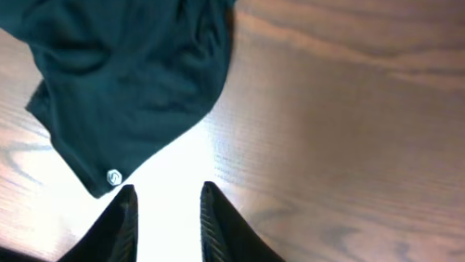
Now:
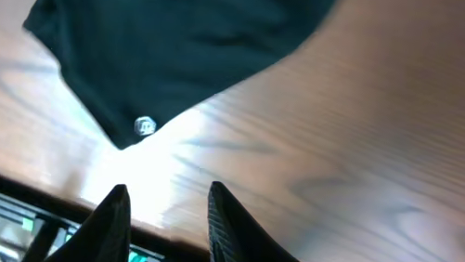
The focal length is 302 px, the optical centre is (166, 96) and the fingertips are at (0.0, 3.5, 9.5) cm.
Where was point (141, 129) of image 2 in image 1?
[112, 180]
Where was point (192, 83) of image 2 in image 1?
[145, 140]
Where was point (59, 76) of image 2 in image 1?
[55, 150]
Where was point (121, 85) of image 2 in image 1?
[95, 146]
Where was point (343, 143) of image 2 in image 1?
[274, 177]
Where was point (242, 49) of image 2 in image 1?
[175, 113]
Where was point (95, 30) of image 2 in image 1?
[75, 108]
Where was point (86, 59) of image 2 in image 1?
[69, 129]
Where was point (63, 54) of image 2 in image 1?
[53, 126]
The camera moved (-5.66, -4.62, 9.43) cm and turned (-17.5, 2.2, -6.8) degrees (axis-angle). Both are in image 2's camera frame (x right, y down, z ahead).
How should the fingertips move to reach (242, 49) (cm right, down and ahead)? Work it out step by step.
Match in image 1: (175, 113)
Lens distortion: small
With the camera's turn undone = (175, 113) rotated by (17.5, -2.2, 6.8) degrees = (167, 20)
Parallax in x = 167 − 242 = -75 px
Pixels from centre = 167 − 166 = 1 px
Depth = (focal length × move right − pixels from centre × move ahead) ÷ parallax = (302 × (-5.66) − 1 × 9.43) ÷ (-75) = (-1709.32 − 9.43) ÷ (-75) = -1718.75 ÷ (-75) = 22.9 cm
Right of the camera = (x − centre x) × depth ÷ focal length = (242 − 166) × 22.9 ÷ 302 = 5.8 cm
Down from the camera = (y − centre y) × depth ÷ focal length = (49 − 96) × 22.9 ÷ 302 = -3.6 cm
Offset = (right, down, depth) − fingertips = (5.8, -3.6, 22.9) − (0.0, 3.5, 9.5) = (5.8, -7.1, 13.4) cm
Would closing now pinch that exact spot? no
